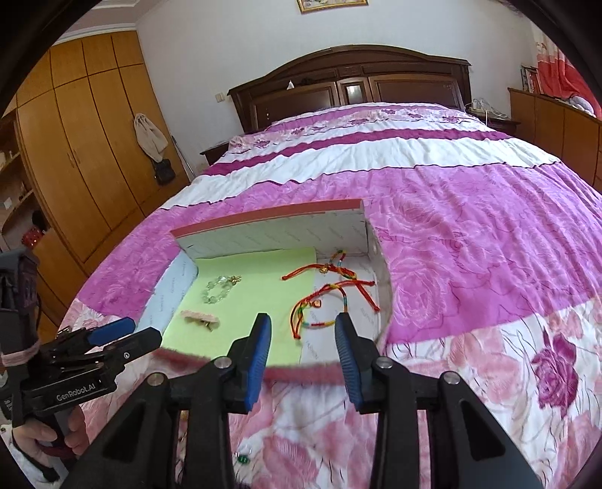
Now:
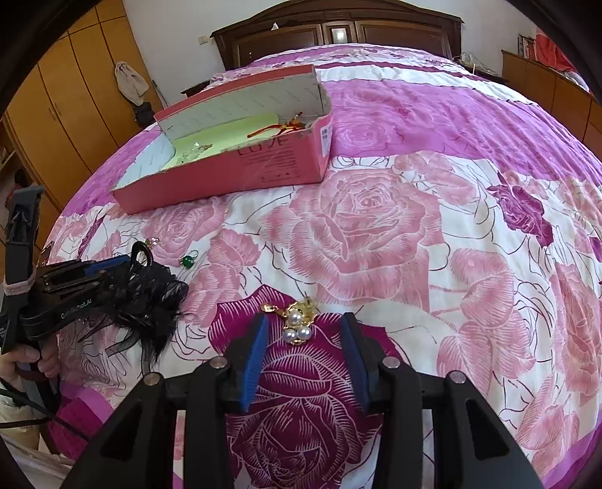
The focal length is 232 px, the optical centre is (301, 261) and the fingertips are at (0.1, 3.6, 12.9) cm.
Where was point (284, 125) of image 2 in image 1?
[325, 266]
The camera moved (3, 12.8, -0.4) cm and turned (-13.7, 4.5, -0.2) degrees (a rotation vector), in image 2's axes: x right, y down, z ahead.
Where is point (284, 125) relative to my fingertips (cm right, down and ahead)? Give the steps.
Same point in image 1: (325, 266)
Lens distortion: too large to triangulate
Estimated depth ≈ 27.6 cm
Right of the camera ≈ -2.3 cm
Down from the camera ≈ -18.6 cm
From the fingertips = (right, down, depth) − fingertips = (-2.3, -18.6, 27.6) − (0.1, 3.6, 12.9) = (-2.4, -22.2, 14.7) cm
Between the fingers? no
